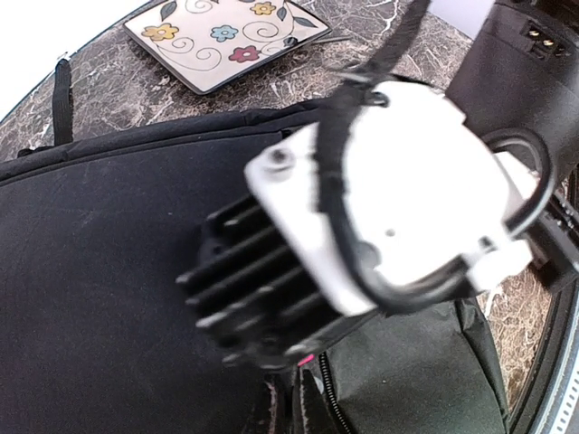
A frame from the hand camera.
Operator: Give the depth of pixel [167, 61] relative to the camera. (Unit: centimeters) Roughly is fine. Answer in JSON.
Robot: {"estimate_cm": 31}
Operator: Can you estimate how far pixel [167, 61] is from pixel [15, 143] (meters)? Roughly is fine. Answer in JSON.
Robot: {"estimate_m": 0.22}
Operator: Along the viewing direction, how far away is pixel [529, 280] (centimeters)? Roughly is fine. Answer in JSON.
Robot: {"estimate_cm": 27}
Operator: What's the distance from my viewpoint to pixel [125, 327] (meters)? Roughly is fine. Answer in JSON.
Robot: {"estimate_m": 0.12}
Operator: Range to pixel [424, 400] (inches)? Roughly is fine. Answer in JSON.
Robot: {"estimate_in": 5}
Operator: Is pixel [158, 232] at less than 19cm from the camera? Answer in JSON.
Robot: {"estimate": true}
